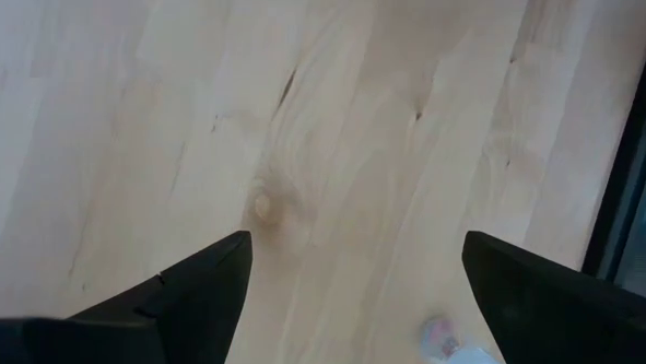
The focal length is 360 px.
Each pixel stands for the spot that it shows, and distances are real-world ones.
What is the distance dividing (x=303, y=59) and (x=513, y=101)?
146 millimetres

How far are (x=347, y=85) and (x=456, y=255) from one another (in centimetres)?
13.6

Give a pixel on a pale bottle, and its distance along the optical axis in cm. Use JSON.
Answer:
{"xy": [462, 356], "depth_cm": 19.0}

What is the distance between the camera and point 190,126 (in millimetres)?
230

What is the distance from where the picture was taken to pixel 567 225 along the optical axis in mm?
245

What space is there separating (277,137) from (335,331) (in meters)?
0.135

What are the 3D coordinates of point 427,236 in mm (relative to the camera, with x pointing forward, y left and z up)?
(238, -71, -37)

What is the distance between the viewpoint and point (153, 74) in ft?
0.752

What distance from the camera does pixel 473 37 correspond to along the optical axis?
241 mm

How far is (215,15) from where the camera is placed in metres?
0.232

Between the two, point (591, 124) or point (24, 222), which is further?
point (591, 124)

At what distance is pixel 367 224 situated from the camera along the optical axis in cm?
23.6

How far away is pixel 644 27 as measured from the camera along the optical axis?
0.816ft

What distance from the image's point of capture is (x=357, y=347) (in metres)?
0.235

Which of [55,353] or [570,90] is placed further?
[570,90]

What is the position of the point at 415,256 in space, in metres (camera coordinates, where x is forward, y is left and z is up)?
(0.238, -0.063, -0.050)

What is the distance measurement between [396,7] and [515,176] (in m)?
0.141
